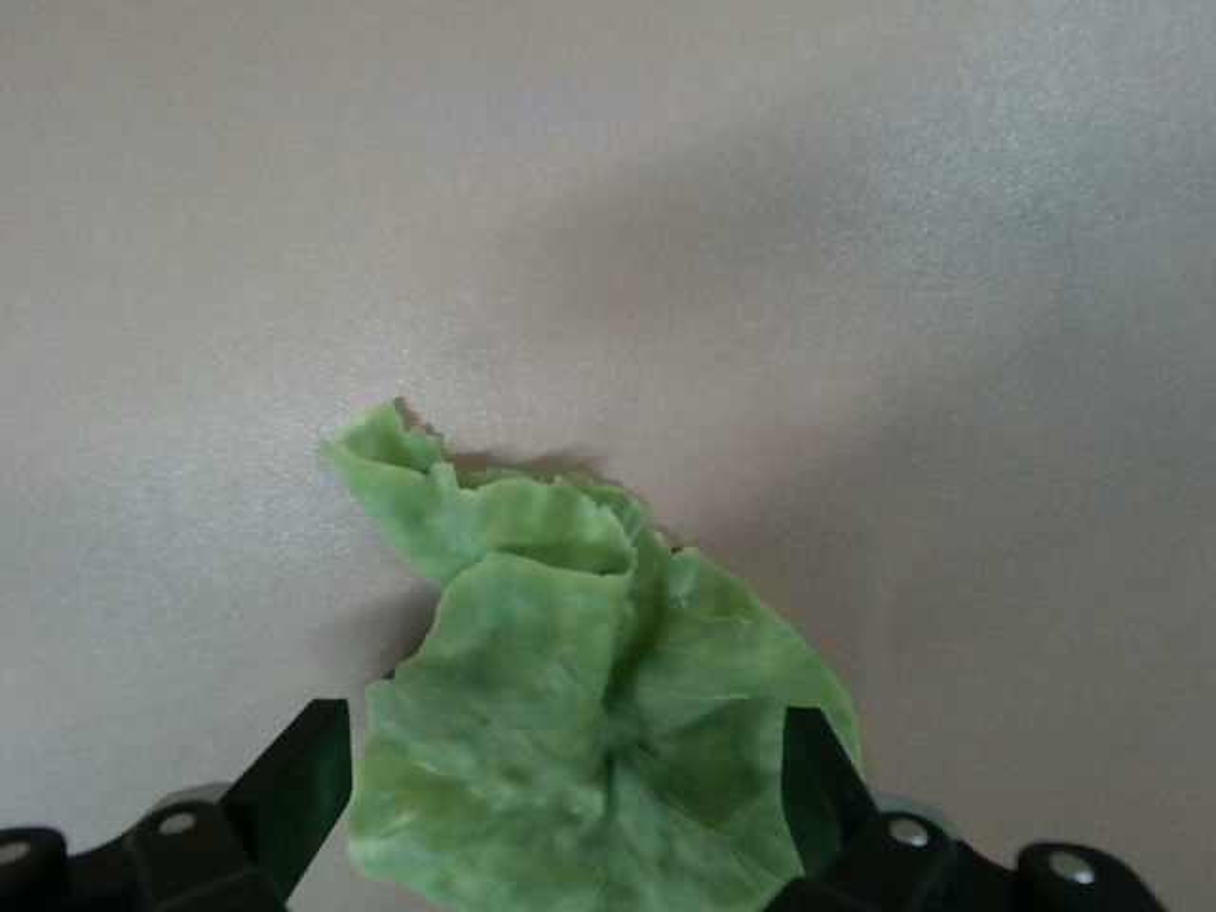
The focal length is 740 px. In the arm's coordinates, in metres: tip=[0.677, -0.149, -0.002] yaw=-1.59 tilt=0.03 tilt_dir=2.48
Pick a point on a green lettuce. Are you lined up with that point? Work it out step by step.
Green lettuce: at (572, 755)
Going straight down, the gripper lands at: (567, 742)
Error right in the image ≈ 0.003 m
Error up in the image ≈ 0.004 m
Image right, in the arm's axes = (cos(yaw), sin(yaw)) = (cos(-1.59), sin(-1.59)) = (-0.019, -1.000)
Image up, in the arm's axes = (-sin(yaw), cos(yaw)) = (1.000, -0.019)
Move = error right * image right + error up * image up = 0.003 * (-0.019, -1.000) + 0.004 * (1.000, -0.019) = (0.004, -0.003) m
New position = tip + move = (0.677, -0.149) + (0.004, -0.003) = (0.681, -0.152) m
Length of the move = sqrt(0.004^2 + (-0.003)^2) = 0.005 m
Lined up (within 0.02 m)? 0.005 < 0.02, so yes
